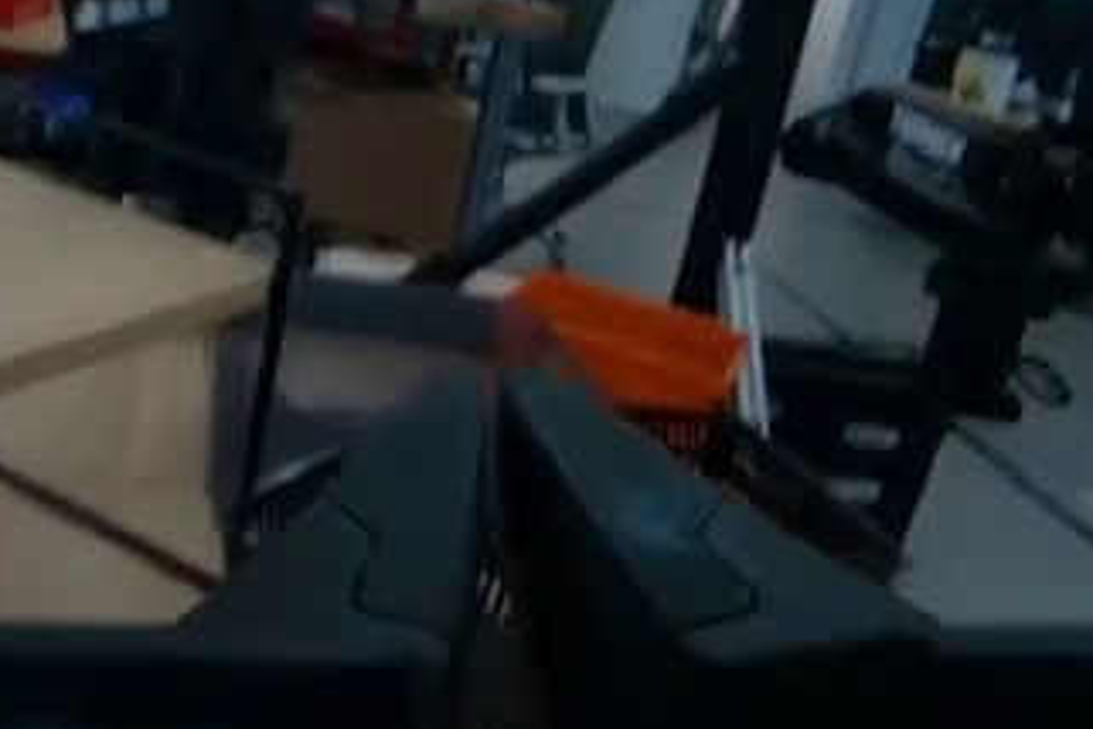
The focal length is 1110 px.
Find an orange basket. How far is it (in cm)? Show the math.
Location: (655, 352)
Edge pixels: (554, 328), (733, 382)
Span in the image = √((733 − 554)² + (382 − 328)²) = 187 px
Real span ≈ 11.5 cm
Depth = focal length × real span ÷ span in the image = 1110 × 11.5 ÷ 187 = 68.3 cm
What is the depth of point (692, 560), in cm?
6.6
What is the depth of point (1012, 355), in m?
0.848
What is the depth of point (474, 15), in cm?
239.8
